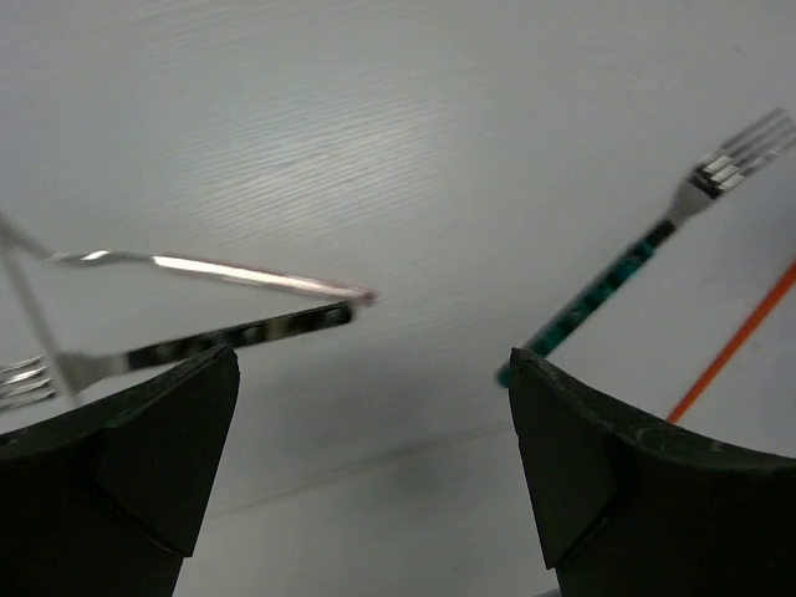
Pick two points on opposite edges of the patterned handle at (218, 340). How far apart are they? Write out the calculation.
Physical size ≈ 13.0 cm
Edges: (128, 360), (353, 311)
Size in pixels = √((353 − 128)² + (360 − 311)²) = 230 px
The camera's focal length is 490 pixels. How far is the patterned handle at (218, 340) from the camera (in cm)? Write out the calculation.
Distance from the camera = focal length × physical size ÷ size in pixels = 490 × 13.0 ÷ 230 = 27.7 cm
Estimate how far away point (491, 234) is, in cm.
28.3
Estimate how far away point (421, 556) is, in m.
0.30
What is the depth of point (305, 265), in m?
0.28
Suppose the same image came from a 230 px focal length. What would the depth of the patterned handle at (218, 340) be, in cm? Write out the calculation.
Distance from the camera = focal length × physical size ÷ size in pixels = 230 × 13.0 ÷ 230 = 13.0 cm
